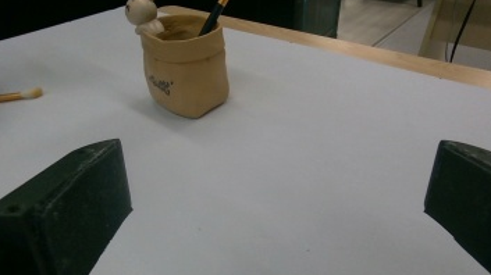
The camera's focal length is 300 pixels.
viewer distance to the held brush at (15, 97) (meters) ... 0.336
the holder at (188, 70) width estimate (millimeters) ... 74
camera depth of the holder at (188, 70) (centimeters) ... 26.1
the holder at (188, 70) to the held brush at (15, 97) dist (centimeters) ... 22.5
